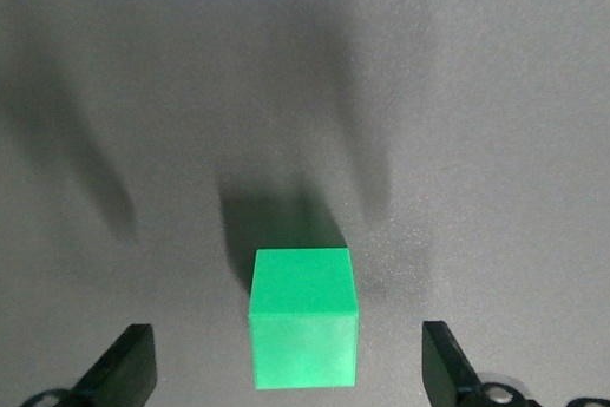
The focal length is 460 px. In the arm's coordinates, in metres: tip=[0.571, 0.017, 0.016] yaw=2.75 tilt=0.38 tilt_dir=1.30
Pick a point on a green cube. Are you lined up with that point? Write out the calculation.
Green cube: pixel (303, 317)
Spot straight below the gripper: (290, 352)
Gap right in the picture ~ 0.005 m
Gap up in the picture ~ 0.026 m
Picture right, in the arm's axes = (cos(yaw), sin(yaw)) = (cos(2.75), sin(2.75)) = (-0.924, 0.382)
Picture up, in the arm's axes = (-sin(yaw), cos(yaw)) = (-0.382, -0.924)
Move = gap right * picture right + gap up * picture up = 0.005 * (-0.924, 0.382) + 0.026 * (-0.382, -0.924) = (-0.015, -0.022) m
New position = tip + move = (0.571, 0.017) + (-0.015, -0.022) = (0.556, -0.005) m
Length of the move = sqrt((-0.015)**2 + (-0.022)**2) = 0.027 m
Lined up (within 0.02 m)? 0.027 >= 0.02, so no
